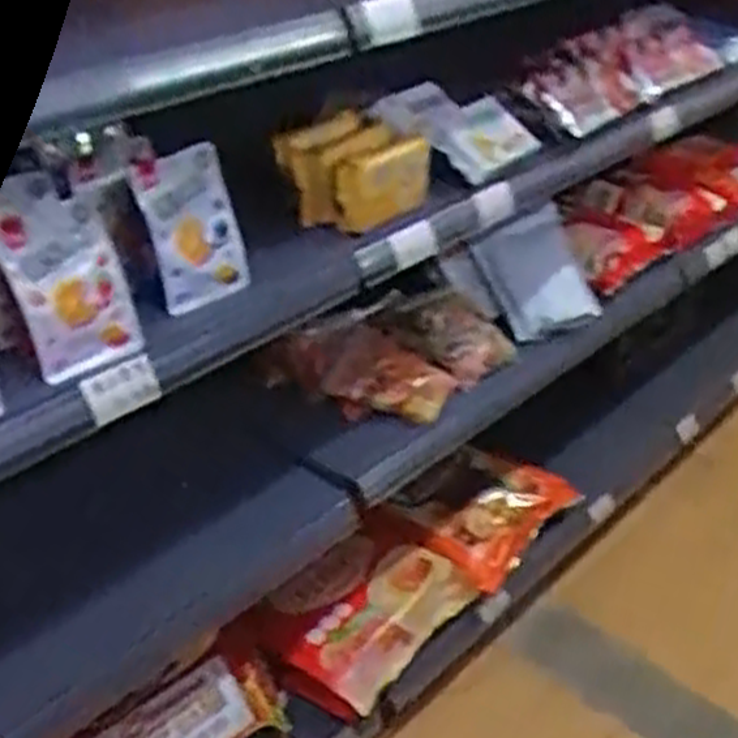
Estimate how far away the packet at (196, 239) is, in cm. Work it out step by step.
Edge pixels: (169, 155), (213, 302)
True size ~ 15.6 cm
Size in the image = sqrt((213 - 169)**2 + (302 - 155)**2) = 153 px
Focal length ~ 1020 px
Depth = focal length * true size / size in the image = 1020 * 15.6 / 153 = 104.0 cm
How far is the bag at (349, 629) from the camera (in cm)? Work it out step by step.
Edge pixels: (426, 549), (291, 693)
True size ~ 31.0 cm
Size in the image = sqrt((426 - 291)**2 + (693 - 549)**2) = 197 px
Depth = focal length * true size / size in the image = 1020 * 31.0 / 197 = 160.5 cm
